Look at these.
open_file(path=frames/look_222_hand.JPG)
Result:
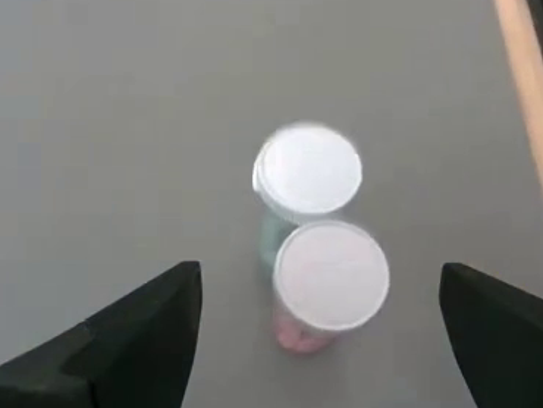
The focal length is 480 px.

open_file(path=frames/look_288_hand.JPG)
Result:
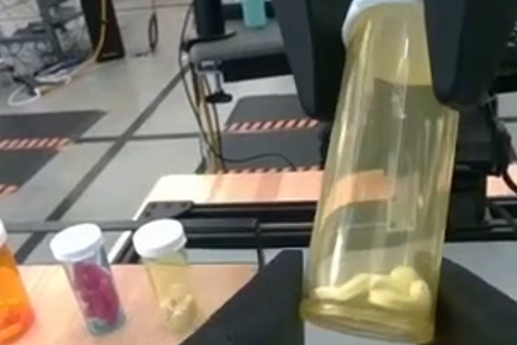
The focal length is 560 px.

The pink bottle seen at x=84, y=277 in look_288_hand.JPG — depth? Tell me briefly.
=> Estimated at 302 millimetres.
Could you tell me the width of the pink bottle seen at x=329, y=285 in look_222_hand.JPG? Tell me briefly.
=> The pink bottle seen at x=329, y=285 in look_222_hand.JPG: about 25 millimetres.
